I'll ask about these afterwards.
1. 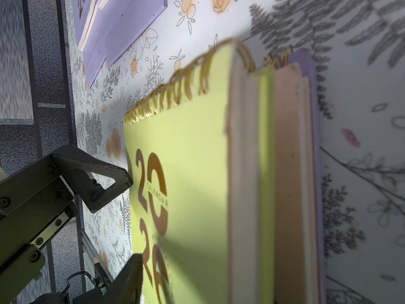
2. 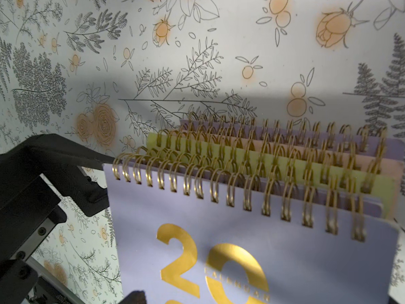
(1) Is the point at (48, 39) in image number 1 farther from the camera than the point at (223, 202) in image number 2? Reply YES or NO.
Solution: YES.
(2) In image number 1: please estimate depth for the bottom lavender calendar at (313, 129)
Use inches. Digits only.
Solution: 3.4
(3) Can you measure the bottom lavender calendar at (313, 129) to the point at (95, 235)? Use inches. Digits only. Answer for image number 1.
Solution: 20.4
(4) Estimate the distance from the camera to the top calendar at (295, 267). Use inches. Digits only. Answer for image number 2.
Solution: 3.2
